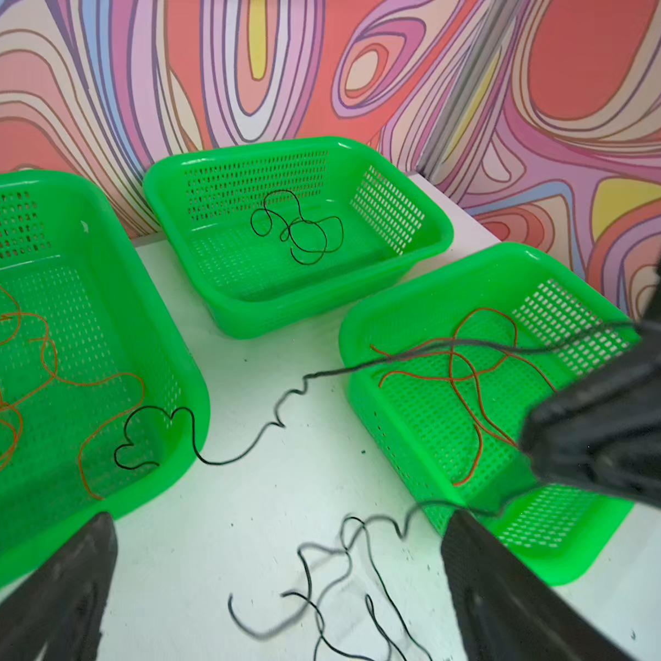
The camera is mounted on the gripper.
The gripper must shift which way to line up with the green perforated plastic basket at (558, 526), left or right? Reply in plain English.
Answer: The side of the gripper that the green perforated plastic basket at (558, 526) is on is the right.
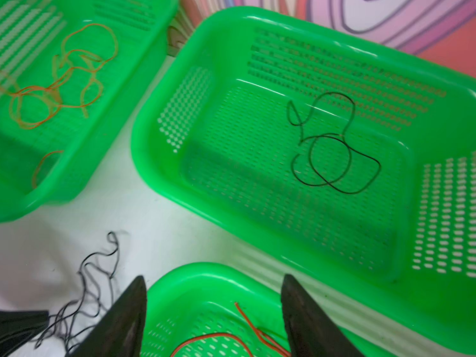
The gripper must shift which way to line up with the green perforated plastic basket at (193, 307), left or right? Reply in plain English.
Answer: The side of the gripper that the green perforated plastic basket at (193, 307) is on is the left.
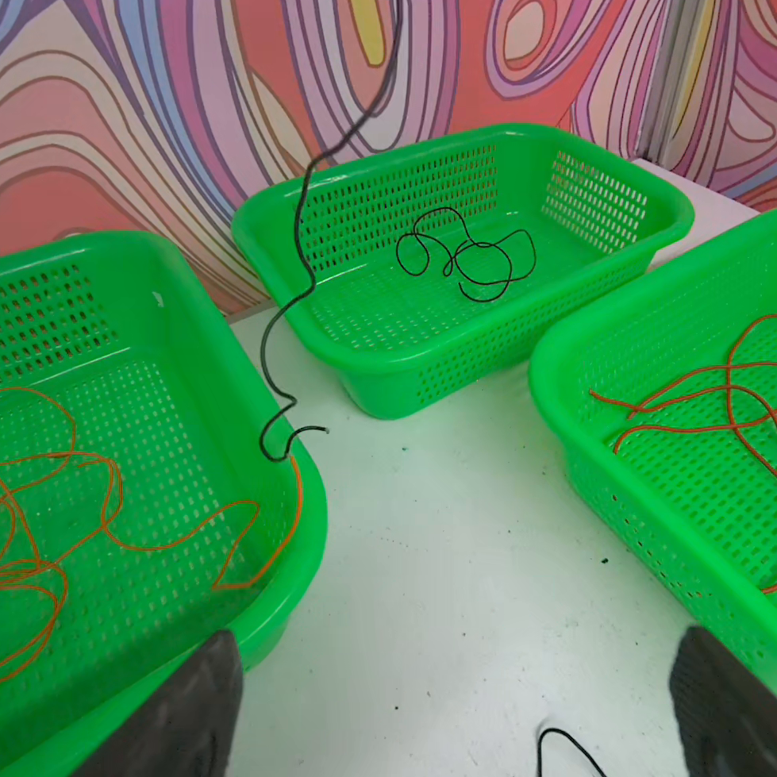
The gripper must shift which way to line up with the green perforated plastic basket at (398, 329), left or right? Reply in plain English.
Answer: The side of the gripper that the green perforated plastic basket at (398, 329) is on is the left.
